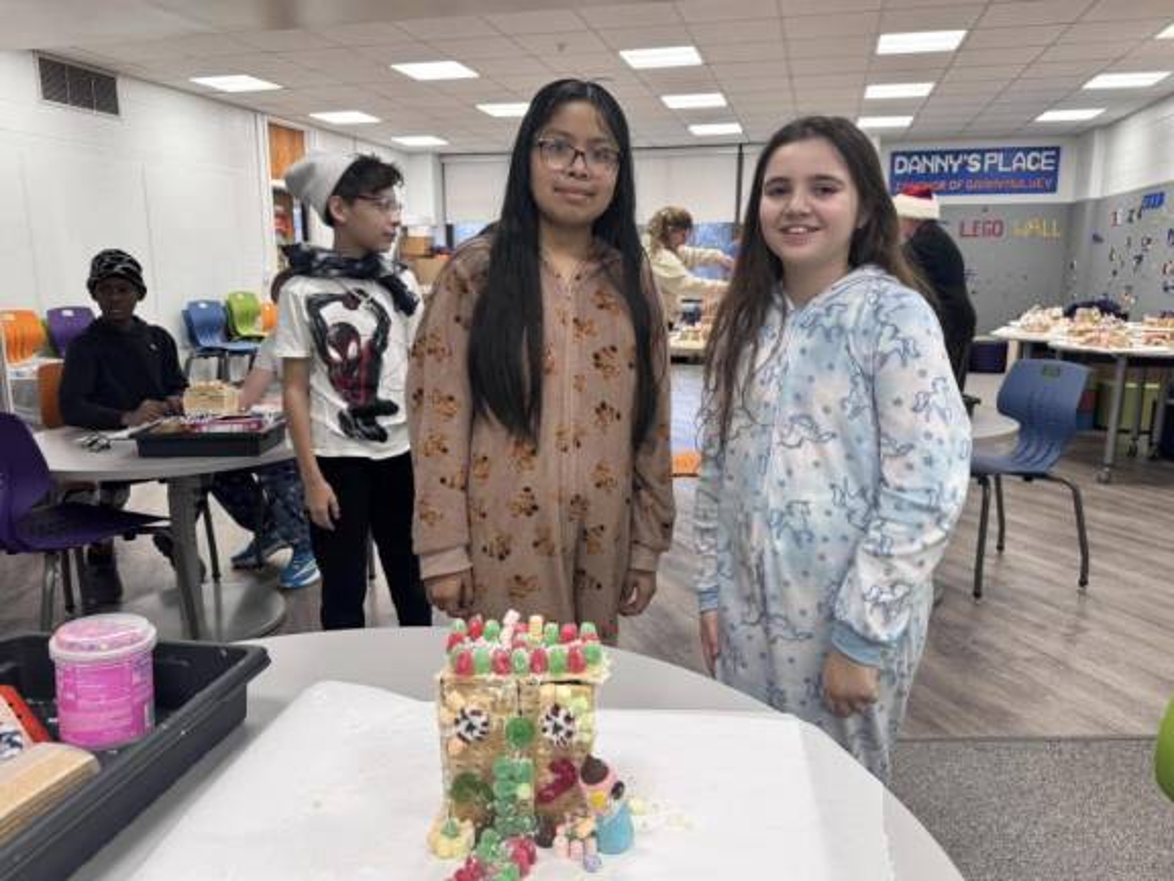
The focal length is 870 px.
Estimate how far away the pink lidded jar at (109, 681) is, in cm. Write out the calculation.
Endpoints: (103, 613), (102, 751)
Real size ≈ 13.0 cm
Size in pixels = √((103 - 102)² + (751 - 613)²) = 138 px
Depth = focal length · real size / size in pixels = 870 · 13.0 / 138 = 82.0 cm
